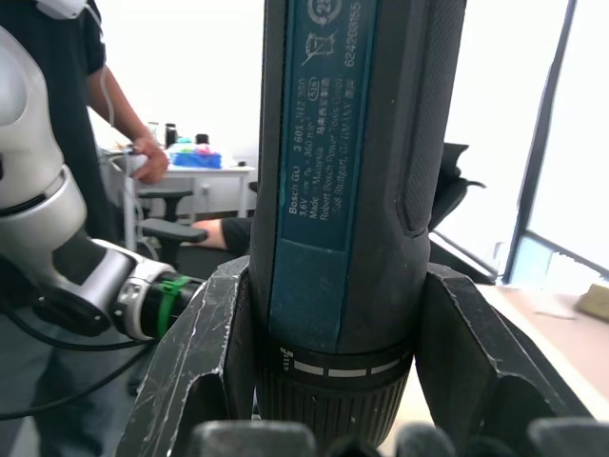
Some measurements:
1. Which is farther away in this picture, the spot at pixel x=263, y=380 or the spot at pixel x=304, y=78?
The spot at pixel x=263, y=380
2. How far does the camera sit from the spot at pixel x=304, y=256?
~2.7 in
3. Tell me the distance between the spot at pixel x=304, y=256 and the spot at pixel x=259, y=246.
~0.4 in
